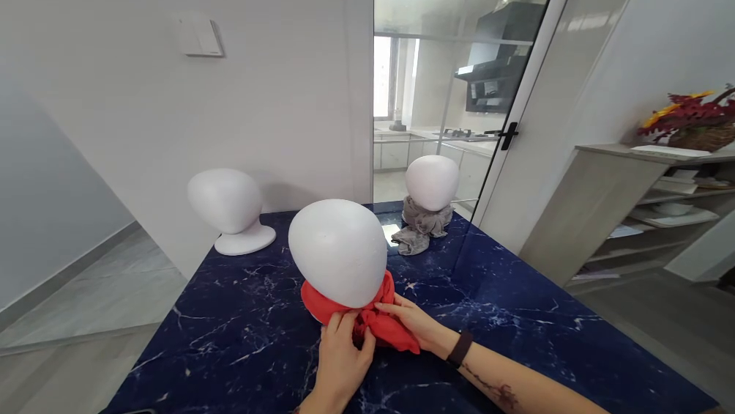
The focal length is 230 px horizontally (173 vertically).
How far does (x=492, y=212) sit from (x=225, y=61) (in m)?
1.53

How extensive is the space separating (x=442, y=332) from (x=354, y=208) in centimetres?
28.2

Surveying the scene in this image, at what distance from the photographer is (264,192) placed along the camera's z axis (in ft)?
2.52

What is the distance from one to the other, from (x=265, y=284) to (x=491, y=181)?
1337 mm

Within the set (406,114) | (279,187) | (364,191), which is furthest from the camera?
(406,114)

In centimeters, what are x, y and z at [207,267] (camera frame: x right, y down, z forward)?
(-41.3, 20.5, 59.0)

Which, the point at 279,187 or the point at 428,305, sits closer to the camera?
the point at 428,305

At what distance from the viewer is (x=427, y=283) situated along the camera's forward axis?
52.1 cm

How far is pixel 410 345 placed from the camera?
1.156 ft

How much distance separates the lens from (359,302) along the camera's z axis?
345 mm

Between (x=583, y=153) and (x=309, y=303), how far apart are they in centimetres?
133.9

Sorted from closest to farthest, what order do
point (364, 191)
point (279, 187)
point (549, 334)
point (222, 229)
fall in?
point (549, 334) < point (222, 229) < point (279, 187) < point (364, 191)

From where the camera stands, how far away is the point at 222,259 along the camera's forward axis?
2.005 ft

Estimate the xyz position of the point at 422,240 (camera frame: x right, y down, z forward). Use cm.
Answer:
(15.8, 12.7, 65.9)

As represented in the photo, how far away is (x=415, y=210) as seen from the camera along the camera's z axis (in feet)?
2.32

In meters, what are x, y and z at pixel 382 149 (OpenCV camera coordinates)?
(0.217, -1.072, 3.181)

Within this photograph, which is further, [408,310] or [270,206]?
[270,206]

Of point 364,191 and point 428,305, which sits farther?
point 364,191

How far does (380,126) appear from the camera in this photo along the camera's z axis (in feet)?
9.79

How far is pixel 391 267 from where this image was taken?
0.57 metres

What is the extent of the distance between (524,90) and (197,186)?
1.35 m

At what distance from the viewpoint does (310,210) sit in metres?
0.37

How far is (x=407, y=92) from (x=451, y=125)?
0.95 m
